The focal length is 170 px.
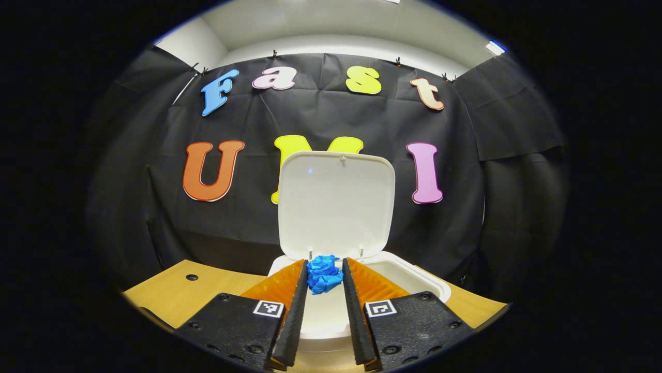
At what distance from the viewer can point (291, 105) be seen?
0.591 m

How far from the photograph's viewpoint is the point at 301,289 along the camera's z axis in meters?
0.091

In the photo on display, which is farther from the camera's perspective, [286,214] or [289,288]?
[286,214]

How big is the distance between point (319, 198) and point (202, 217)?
0.557 metres

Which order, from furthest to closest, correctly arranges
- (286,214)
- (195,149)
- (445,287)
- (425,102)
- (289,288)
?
1. (425,102)
2. (195,149)
3. (286,214)
4. (445,287)
5. (289,288)

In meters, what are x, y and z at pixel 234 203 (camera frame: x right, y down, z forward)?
(-0.346, 0.055, 0.531)

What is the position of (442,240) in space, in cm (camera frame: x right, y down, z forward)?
(50.7, 24.9, 57.8)

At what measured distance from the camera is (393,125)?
24.88 inches

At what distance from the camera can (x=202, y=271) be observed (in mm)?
432

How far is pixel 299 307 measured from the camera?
0.231ft

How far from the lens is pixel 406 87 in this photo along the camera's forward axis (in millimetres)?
657

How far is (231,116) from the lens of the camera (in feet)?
1.824

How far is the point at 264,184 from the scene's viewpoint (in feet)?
1.815

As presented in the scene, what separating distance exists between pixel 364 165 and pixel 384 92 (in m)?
0.678

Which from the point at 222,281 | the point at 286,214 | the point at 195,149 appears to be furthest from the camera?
the point at 195,149

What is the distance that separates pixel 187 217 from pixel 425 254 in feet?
3.402

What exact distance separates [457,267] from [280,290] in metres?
0.864

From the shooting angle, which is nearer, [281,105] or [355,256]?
[355,256]

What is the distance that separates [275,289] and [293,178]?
0.174 metres

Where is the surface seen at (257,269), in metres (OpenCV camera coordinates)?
(-0.271, 0.339, 0.524)

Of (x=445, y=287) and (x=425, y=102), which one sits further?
(x=425, y=102)

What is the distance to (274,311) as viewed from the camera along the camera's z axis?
5.5 cm

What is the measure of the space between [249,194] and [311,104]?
0.474 meters
